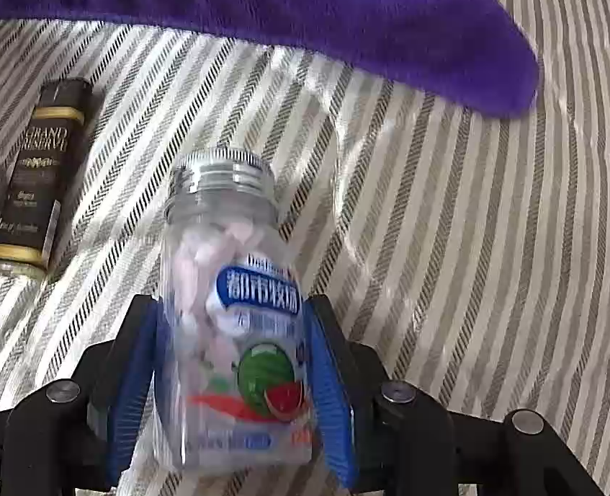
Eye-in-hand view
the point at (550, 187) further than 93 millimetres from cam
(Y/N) Y
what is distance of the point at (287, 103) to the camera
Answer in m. 0.151 metres
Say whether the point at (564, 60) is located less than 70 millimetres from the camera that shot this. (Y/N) N
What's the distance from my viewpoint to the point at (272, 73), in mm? 155 millimetres
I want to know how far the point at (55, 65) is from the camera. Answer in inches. 6.1 inches
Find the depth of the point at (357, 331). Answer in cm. 12.8 centimetres
